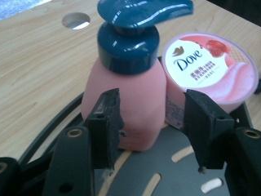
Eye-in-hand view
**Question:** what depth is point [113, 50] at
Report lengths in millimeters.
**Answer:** It's 101 millimeters away.

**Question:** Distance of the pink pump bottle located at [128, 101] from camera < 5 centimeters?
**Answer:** nope

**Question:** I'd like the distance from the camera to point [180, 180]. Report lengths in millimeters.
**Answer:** Estimated at 180 millimeters.

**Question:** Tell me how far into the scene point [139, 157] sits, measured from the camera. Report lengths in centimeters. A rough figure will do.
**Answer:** Close to 19 centimeters.

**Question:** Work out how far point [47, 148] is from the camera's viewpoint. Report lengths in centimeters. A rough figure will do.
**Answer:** I'd estimate 18 centimeters.

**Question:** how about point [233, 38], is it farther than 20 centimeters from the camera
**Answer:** yep

